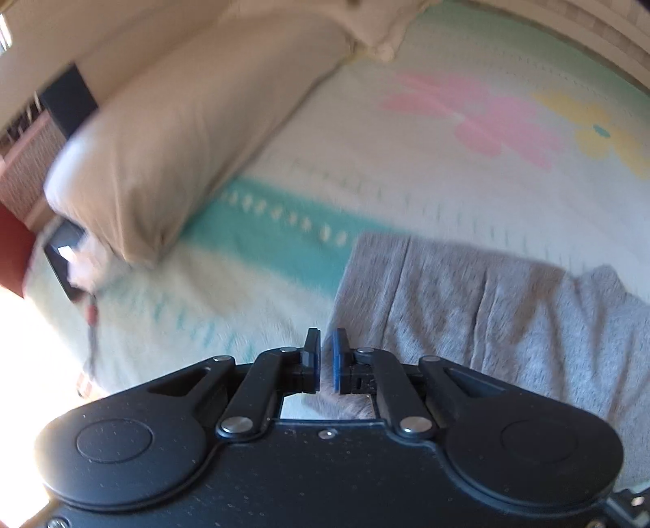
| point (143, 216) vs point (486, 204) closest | Point (143, 216). |
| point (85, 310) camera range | 24.8 cm. |
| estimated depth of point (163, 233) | 27.2 cm. |
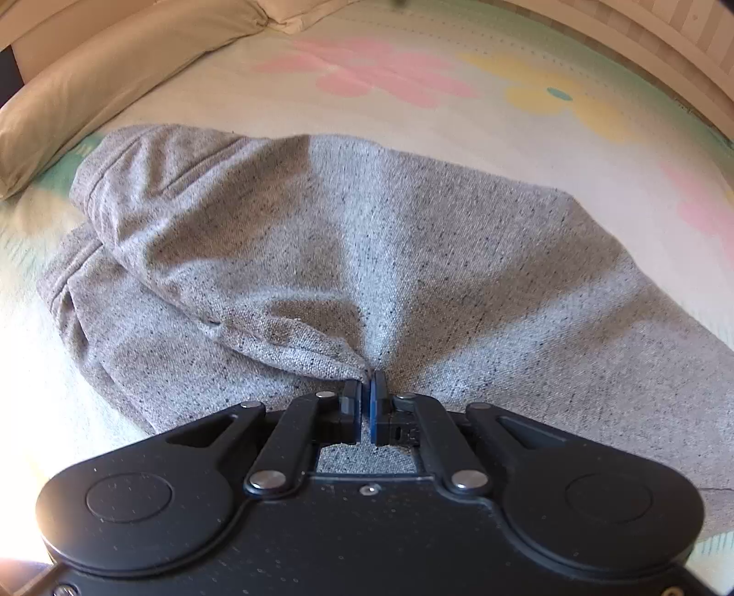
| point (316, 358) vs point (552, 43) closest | Point (316, 358). |
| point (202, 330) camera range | 15.2 cm. |
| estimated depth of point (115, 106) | 28.5 cm. |
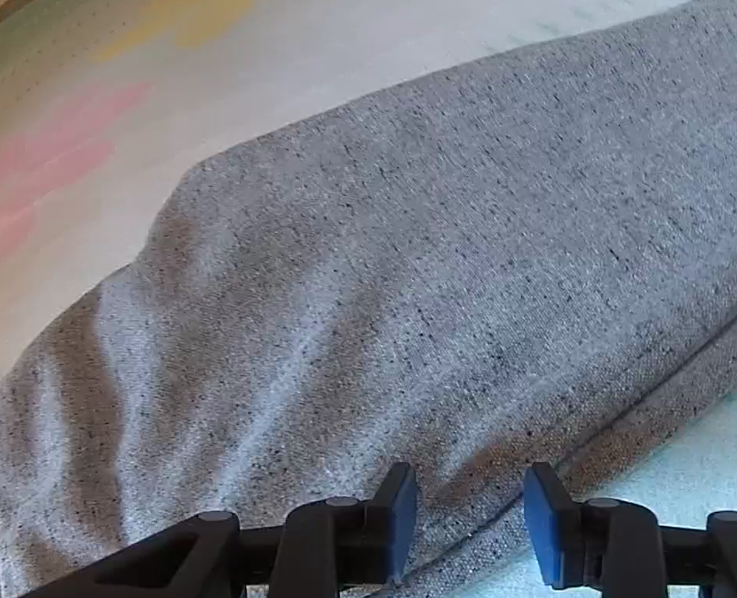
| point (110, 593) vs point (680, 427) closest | Point (110, 593). |
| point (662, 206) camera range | 21.7 cm. |
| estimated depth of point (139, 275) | 27.8 cm. |
